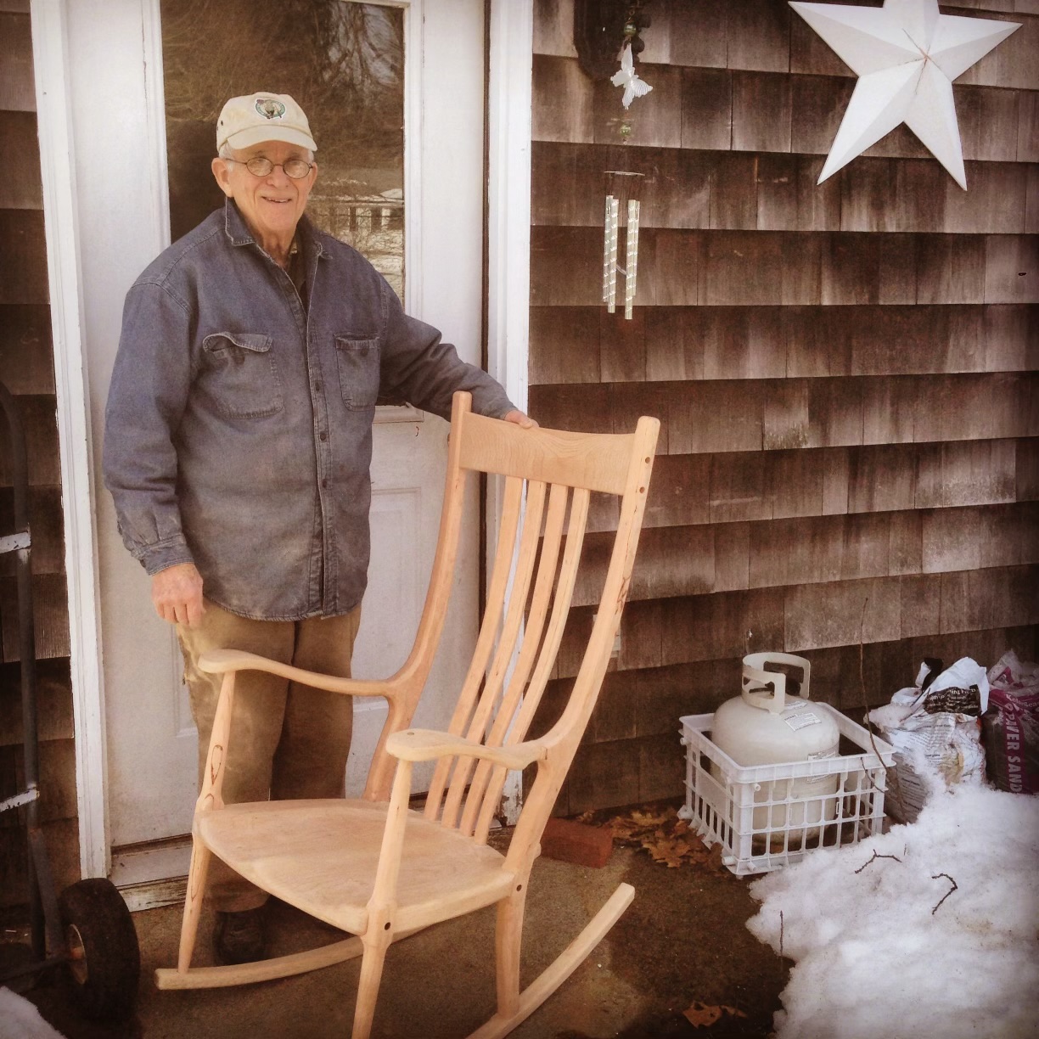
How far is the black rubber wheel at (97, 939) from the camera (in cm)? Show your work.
Edge pixels: (90, 878), (114, 1019)
True size ≈ 26.1 cm
Size in pixels = √((114 − 90)² + (1019 − 878)²) = 143 px
Focal length ≈ 1030 px
Distance from the camera = focal length × true size / size in pixels = 1030 × 26.1 / 143 = 188.0 cm
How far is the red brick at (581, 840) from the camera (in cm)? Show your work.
Edge pixels: (542, 835), (612, 850)
True size ≈ 17.8 cm
Size in pixels = √((612 − 542)² + (850 − 835)²) = 72 px
Distance from the camera = focal length × true size / size in pixels = 1030 × 17.8 / 72 = 254.6 cm
